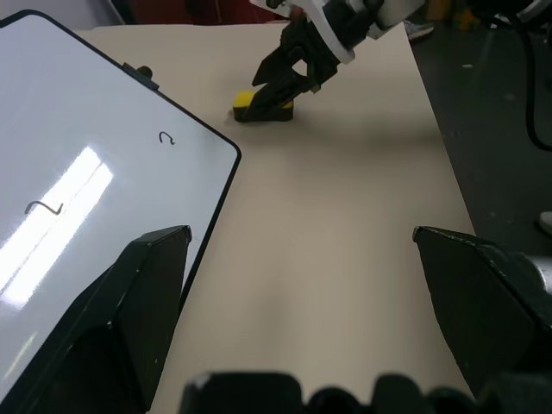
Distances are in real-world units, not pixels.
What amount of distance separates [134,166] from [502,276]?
0.228m

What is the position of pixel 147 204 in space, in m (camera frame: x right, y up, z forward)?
(-0.088, 0.002, 0.231)

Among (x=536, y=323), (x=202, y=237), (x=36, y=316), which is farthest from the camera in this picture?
(x=202, y=237)

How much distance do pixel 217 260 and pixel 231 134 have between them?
0.157 metres

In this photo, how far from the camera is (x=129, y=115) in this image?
0.258 meters

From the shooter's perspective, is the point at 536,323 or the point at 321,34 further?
the point at 321,34

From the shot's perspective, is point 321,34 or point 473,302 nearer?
point 473,302

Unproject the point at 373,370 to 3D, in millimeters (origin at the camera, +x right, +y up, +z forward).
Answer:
(56, -93, 193)

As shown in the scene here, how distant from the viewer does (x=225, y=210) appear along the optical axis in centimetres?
28.1

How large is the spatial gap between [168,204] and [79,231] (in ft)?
0.206

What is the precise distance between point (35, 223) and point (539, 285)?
21.6cm

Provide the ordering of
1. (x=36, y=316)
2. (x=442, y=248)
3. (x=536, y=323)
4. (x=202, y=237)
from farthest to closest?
(x=202, y=237) > (x=36, y=316) > (x=442, y=248) > (x=536, y=323)

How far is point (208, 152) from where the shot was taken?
0.979 feet

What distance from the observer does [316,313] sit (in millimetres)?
218

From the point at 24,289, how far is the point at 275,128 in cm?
25.7

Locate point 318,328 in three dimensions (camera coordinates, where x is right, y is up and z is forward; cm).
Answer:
(2.7, -7.5, 21.1)

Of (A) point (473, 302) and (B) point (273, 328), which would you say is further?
(B) point (273, 328)

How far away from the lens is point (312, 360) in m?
0.199

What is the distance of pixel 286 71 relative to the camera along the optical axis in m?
0.319

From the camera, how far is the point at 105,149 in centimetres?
23.0

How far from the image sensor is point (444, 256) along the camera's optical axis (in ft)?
0.285

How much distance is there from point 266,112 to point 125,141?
0.511 feet

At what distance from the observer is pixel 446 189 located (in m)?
0.287
